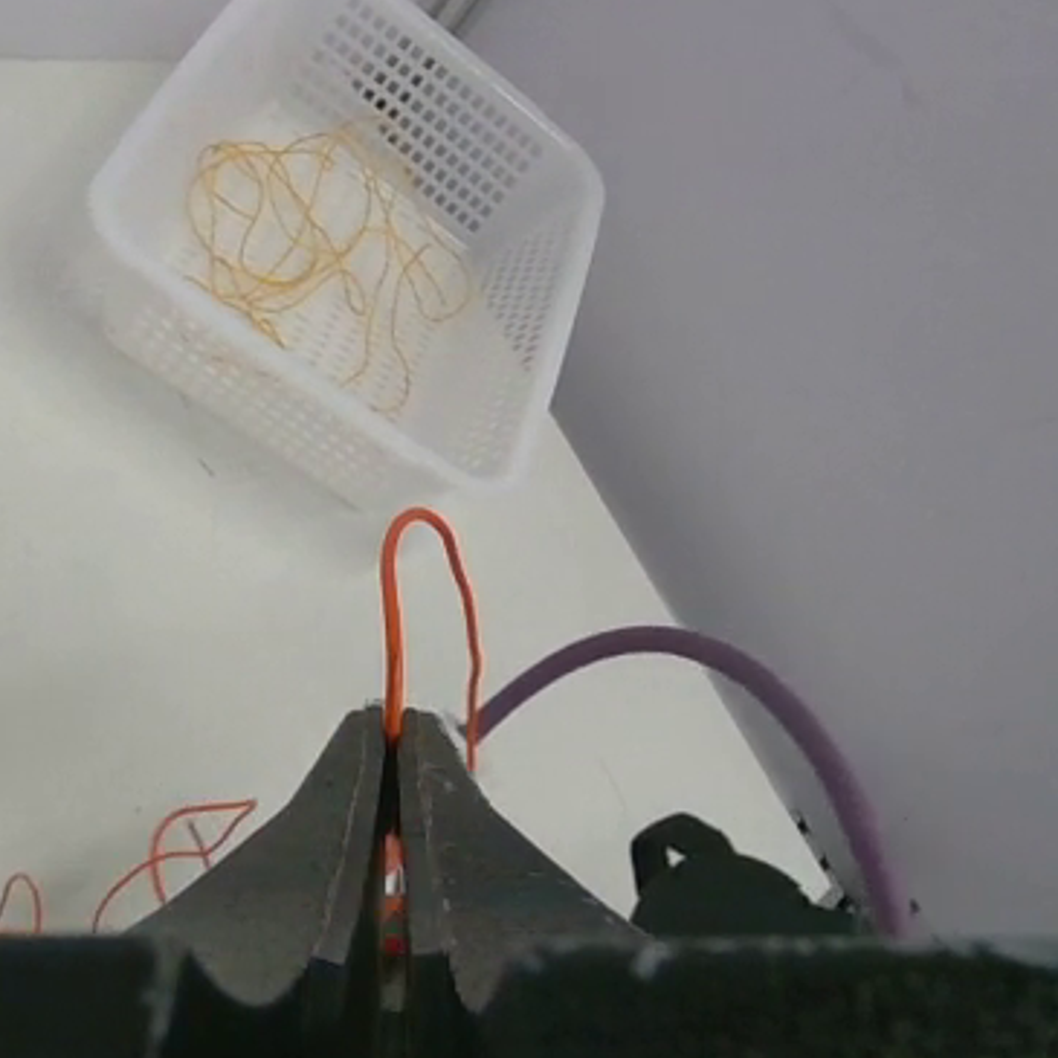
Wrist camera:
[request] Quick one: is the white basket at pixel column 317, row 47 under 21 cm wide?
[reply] No.
